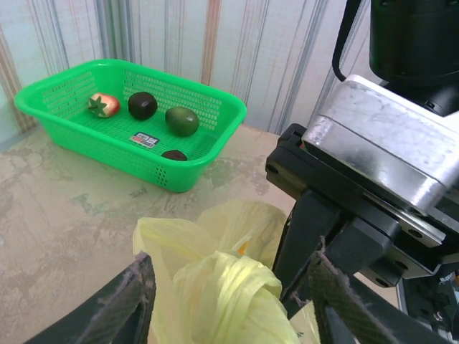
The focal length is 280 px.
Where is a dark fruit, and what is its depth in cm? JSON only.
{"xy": [142, 104], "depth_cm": 60.2}
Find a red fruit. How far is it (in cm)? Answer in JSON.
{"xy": [102, 104], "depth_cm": 59.0}
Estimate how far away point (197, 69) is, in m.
0.721
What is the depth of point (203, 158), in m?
0.431
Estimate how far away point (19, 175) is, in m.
0.467
